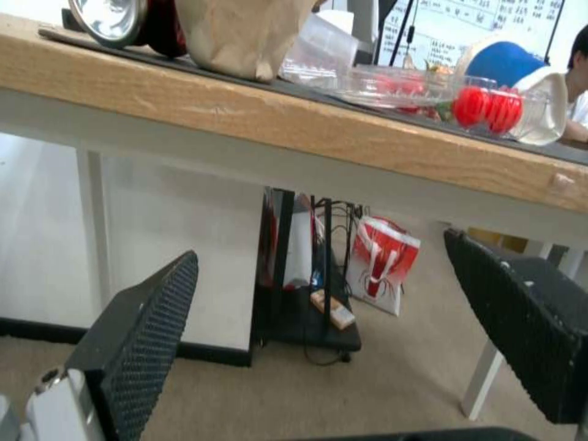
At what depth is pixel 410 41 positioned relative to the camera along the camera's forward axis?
228.5 centimetres

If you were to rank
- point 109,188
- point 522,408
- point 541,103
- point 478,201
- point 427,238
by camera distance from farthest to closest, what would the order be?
point 427,238
point 522,408
point 109,188
point 541,103
point 478,201

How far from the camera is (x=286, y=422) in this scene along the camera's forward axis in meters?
0.89

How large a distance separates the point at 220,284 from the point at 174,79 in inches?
31.89

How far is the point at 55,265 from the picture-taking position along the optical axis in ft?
2.90

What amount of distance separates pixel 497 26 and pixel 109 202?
296.0cm

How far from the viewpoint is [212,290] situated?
939mm

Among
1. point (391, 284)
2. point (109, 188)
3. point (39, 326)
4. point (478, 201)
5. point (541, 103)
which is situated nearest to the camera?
point (478, 201)

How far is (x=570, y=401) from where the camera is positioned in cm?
6.8

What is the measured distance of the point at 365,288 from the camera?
1466 millimetres

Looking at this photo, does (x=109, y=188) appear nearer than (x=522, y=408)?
Yes

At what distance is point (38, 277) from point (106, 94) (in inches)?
39.32

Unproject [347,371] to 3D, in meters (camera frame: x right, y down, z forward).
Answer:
(0.202, 0.403, 1.109)

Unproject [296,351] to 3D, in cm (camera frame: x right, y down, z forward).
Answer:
(1.1, 35.4, 113.4)

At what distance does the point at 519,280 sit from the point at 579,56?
2.13 metres

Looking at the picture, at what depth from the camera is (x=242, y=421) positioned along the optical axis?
871 millimetres

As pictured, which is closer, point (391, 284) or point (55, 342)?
point (55, 342)

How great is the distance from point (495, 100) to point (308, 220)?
951 mm

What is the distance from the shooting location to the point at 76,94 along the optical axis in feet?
0.54

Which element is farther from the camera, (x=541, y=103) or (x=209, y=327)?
(x=209, y=327)

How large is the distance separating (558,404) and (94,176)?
870 mm

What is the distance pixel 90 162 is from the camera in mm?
713

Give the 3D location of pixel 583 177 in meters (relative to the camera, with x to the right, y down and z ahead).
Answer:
(0.185, -0.024, 0.188)
